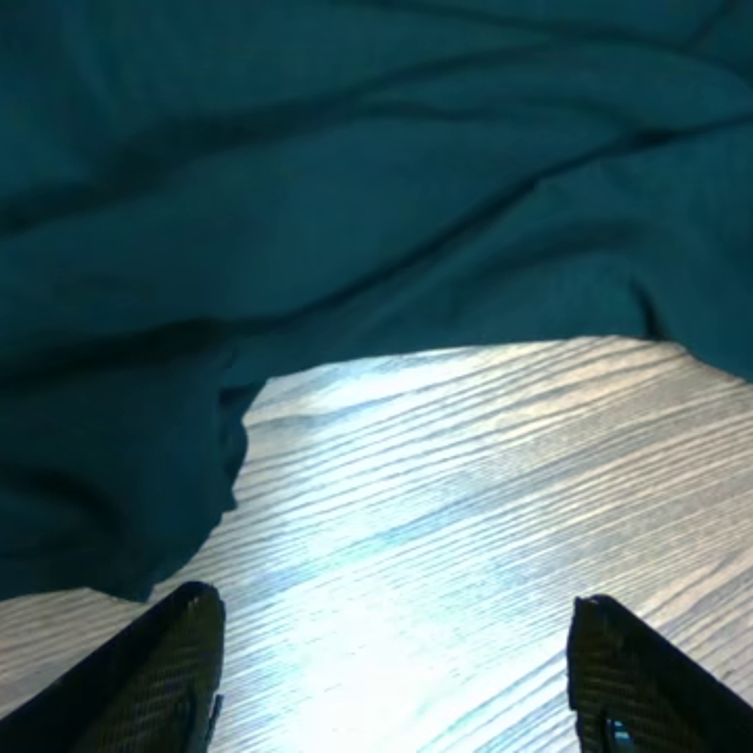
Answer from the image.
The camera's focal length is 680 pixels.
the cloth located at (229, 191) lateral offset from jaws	6.8 centimeters left.
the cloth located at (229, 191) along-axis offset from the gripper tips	20.2 centimeters.
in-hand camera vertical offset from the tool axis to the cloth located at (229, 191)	2.0 centimeters up.
